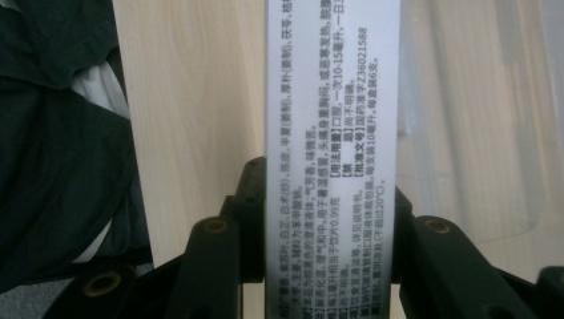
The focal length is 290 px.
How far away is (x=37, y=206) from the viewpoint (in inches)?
12.27

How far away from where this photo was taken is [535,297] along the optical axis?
0.06 m

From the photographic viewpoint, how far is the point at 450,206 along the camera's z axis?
0.970 feet

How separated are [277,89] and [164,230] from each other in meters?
0.25

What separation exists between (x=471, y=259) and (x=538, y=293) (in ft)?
0.05

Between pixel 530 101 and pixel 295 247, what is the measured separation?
35.5 cm

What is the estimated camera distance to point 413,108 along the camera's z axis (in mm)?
288

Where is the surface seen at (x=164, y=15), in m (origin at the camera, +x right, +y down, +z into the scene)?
(-0.107, -0.132, 0.263)

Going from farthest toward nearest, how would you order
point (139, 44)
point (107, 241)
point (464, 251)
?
point (107, 241) → point (139, 44) → point (464, 251)

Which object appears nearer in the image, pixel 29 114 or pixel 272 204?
pixel 272 204

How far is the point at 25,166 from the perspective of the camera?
30.0cm

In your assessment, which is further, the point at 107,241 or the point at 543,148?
the point at 107,241

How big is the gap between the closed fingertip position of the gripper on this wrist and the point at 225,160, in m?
0.17

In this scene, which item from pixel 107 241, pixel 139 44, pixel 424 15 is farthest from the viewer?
pixel 107 241

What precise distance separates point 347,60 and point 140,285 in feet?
0.22

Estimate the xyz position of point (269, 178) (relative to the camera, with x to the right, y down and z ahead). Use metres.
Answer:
(-0.003, 0.004, 0.066)

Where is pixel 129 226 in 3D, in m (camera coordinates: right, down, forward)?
(-0.195, 0.087, 0.369)

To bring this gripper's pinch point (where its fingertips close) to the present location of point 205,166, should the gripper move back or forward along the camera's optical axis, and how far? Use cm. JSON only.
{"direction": "forward", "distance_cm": 15.9}

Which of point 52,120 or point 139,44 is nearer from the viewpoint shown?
point 139,44

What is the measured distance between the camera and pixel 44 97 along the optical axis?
1.026 feet

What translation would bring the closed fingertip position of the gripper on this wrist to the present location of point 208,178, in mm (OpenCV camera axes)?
(-78, 12, 159)

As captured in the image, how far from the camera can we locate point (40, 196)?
31.1cm

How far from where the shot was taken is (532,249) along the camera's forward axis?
12.00 inches

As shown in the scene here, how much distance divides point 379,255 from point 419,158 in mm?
251

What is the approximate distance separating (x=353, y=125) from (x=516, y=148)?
1.078ft

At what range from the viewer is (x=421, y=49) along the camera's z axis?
0.940 feet

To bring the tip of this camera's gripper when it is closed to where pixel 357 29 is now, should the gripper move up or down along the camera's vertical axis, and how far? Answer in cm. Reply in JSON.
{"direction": "up", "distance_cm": 3.5}
